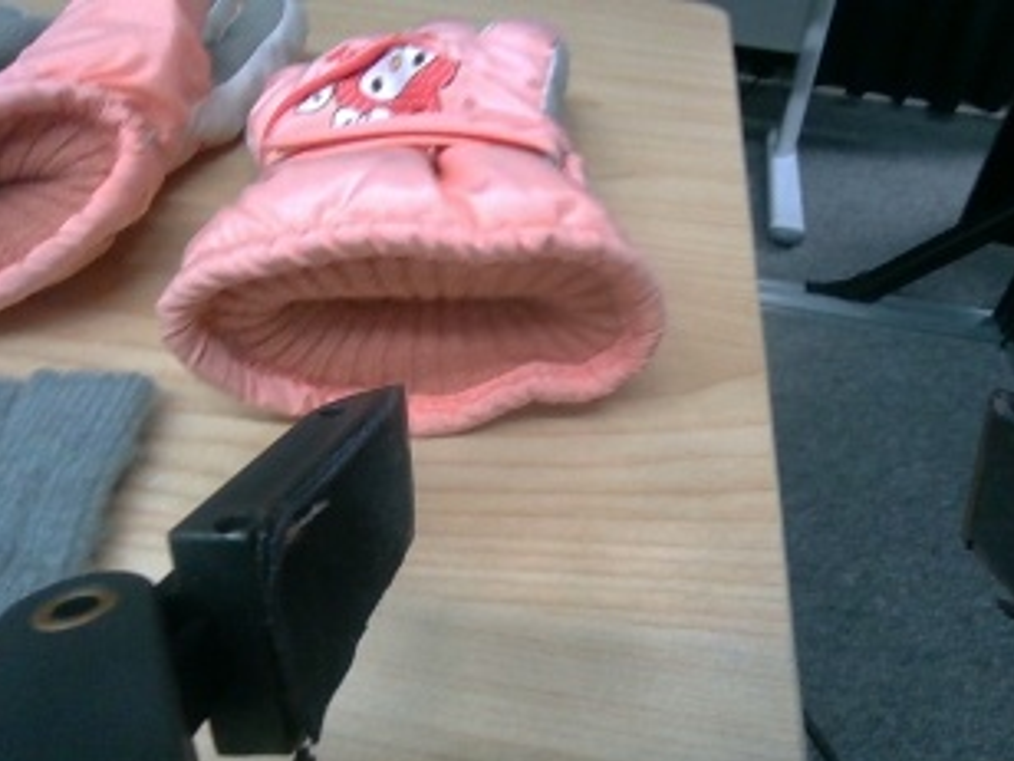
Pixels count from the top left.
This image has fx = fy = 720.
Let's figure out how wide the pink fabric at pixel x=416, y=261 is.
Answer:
3.2 inches
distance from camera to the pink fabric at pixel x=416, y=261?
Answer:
5.2 inches
